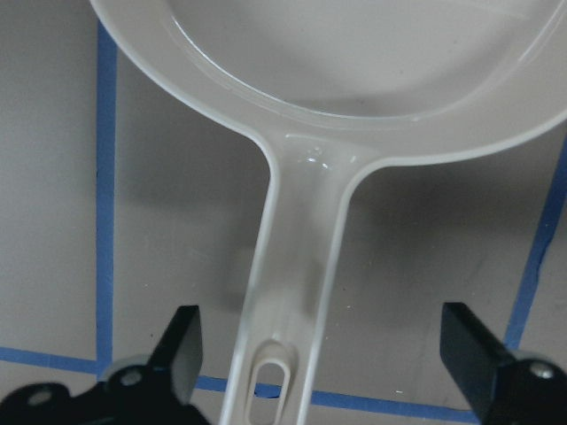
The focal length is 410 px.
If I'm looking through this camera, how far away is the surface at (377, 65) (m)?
around 0.199 metres
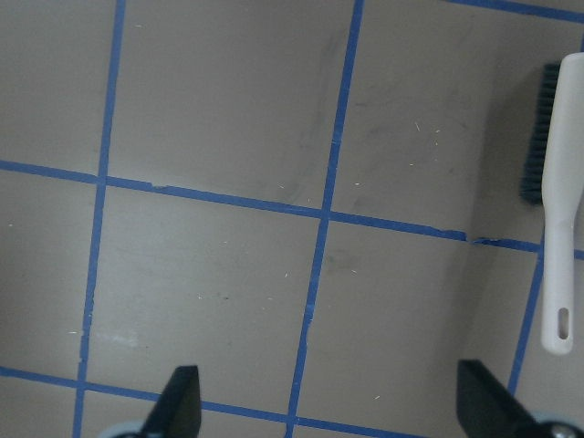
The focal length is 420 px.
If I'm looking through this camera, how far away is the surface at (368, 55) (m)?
around 0.434 metres
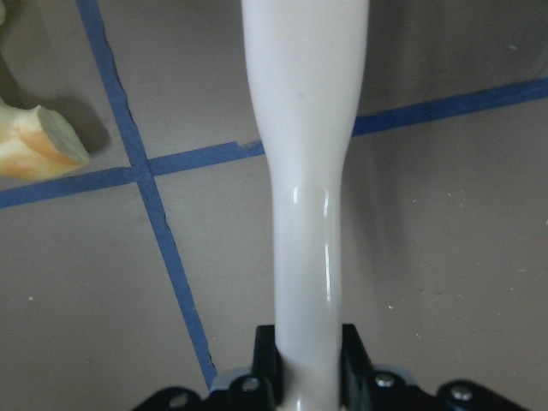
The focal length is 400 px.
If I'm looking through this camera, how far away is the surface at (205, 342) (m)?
around 0.252 metres
